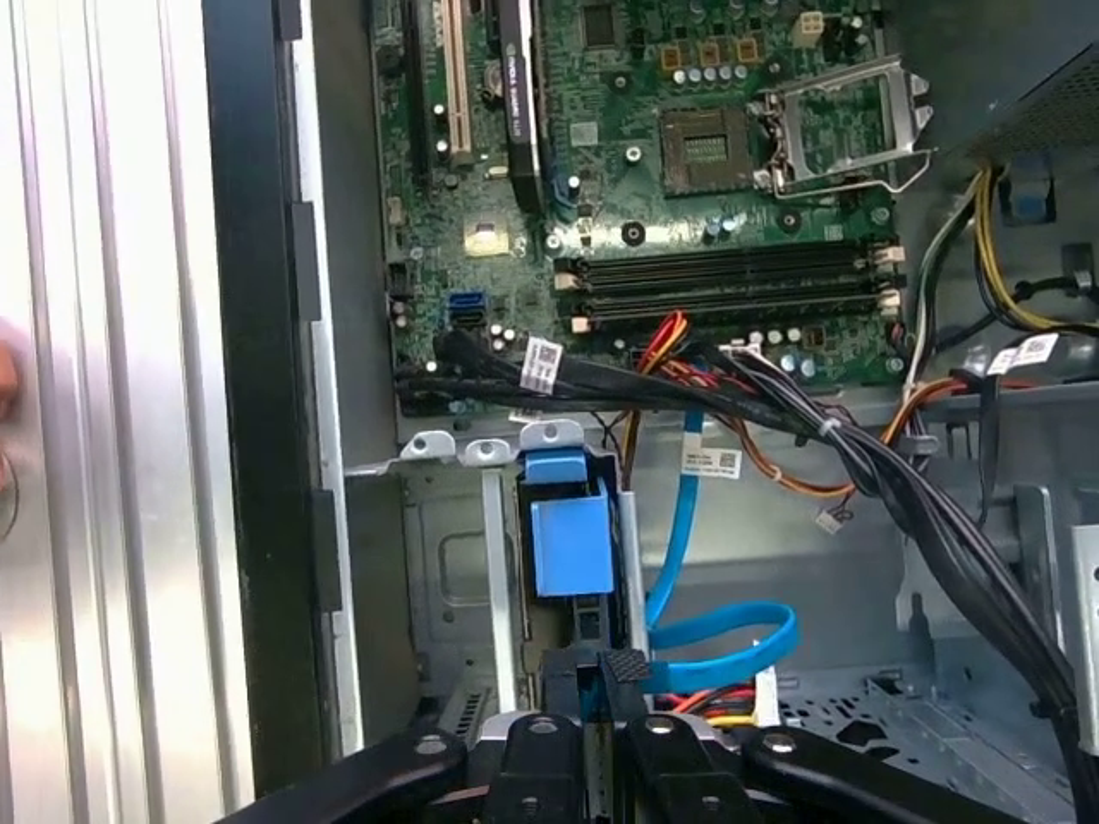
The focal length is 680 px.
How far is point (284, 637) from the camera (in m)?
0.171
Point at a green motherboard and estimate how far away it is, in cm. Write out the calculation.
Location: (643, 213)
Edge pixels: (385, 193), (888, 193)
Span in pixels = 888 − 385 = 503 px
Physical span ≈ 24.1 cm
Distance from the camera = focal length × physical span ÷ span in pixels = 680 × 24.1 ÷ 503 = 32.6 cm
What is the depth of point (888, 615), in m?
0.334
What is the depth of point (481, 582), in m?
0.340
